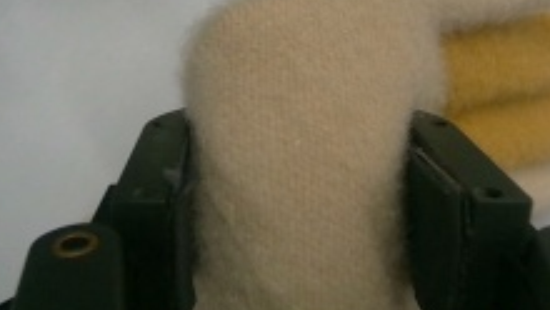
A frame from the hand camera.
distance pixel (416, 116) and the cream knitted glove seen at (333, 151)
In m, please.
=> About 0.025 metres
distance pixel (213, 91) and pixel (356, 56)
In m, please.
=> About 0.028 metres
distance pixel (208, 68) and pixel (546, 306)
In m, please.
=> About 0.063 metres
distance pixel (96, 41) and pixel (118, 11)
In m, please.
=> About 0.014 metres
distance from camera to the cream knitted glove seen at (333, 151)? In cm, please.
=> About 9.2 centimetres
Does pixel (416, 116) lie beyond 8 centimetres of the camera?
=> Yes
